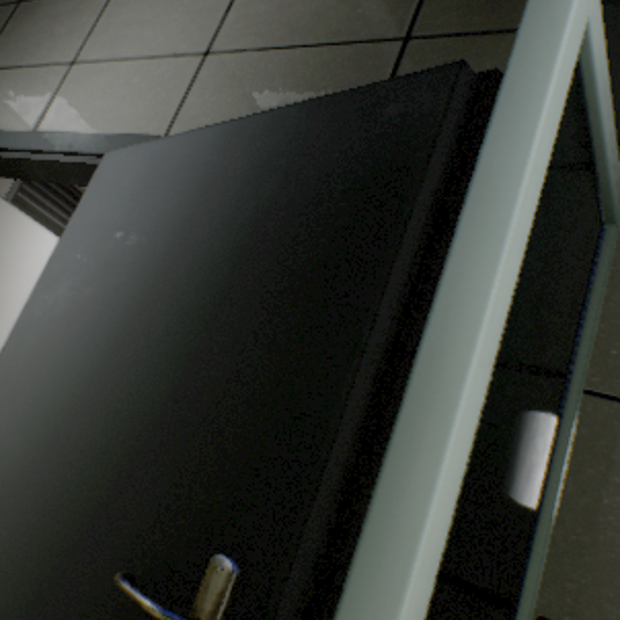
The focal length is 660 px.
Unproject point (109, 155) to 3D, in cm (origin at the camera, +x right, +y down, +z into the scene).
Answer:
(-72, -56, 221)

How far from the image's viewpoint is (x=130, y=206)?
1908mm

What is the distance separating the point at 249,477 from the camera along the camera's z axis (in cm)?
113

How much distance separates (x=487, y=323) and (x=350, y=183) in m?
0.58

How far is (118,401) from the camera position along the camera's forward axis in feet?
4.87

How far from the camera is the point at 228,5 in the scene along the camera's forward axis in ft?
8.17

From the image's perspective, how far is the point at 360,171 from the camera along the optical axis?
130 centimetres

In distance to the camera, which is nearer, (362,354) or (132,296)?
(362,354)

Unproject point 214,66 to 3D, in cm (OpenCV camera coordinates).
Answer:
(-37, -92, 237)

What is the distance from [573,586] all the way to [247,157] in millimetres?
1101

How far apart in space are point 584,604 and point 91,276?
54.7 inches

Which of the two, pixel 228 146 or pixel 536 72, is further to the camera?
pixel 228 146

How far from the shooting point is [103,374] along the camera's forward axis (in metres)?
1.57

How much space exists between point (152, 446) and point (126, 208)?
86cm

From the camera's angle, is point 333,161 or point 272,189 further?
point 272,189

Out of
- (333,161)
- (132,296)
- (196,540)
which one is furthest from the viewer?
(132,296)

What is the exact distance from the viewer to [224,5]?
250 cm

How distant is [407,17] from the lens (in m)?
2.06

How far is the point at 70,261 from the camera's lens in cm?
201

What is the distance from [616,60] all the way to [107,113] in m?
1.86

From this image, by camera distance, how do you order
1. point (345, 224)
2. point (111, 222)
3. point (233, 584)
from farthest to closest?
point (111, 222), point (345, 224), point (233, 584)

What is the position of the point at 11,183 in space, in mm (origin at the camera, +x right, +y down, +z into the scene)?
(-2119, -896, 4312)

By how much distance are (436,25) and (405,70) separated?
18 centimetres
